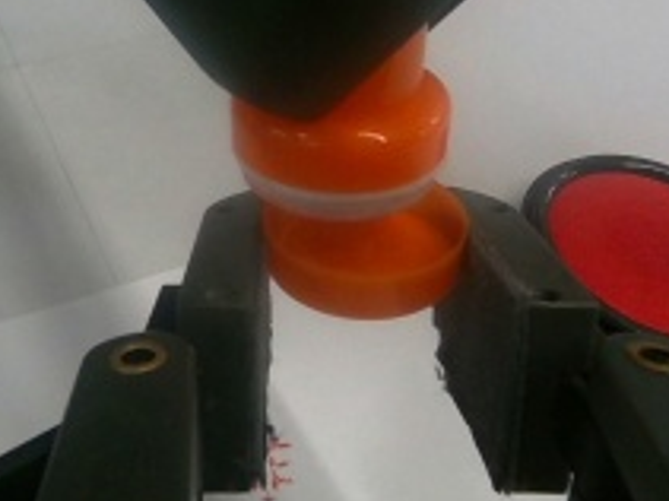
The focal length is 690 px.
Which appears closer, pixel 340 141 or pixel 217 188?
pixel 340 141

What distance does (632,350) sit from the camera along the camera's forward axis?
0.241 feet

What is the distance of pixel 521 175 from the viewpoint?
0.211 meters

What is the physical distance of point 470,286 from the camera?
3.41 inches

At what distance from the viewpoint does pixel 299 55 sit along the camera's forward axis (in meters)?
0.074

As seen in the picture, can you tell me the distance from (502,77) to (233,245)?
18.2 centimetres

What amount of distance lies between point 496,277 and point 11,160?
0.507 ft

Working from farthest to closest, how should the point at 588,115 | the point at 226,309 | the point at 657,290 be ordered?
the point at 588,115 > the point at 657,290 > the point at 226,309

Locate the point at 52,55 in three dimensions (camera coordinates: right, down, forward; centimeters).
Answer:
(-9.2, -6.4, 21.6)

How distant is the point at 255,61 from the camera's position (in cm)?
7.6

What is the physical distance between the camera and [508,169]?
212 mm

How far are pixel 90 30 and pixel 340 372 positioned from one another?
149mm

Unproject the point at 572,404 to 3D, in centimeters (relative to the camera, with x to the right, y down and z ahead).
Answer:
(2.5, 1.6, 7.6)

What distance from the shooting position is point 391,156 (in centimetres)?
7.8

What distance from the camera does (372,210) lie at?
8.2cm

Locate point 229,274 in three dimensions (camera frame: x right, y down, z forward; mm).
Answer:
(-12, 3, 78)

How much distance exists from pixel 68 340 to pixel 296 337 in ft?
0.172

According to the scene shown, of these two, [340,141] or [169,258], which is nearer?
[340,141]

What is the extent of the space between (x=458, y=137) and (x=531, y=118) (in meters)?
0.029

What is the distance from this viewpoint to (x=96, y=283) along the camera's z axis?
6.51 inches

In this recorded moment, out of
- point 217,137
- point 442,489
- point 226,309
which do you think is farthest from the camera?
point 217,137

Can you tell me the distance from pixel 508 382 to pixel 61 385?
4.23 inches
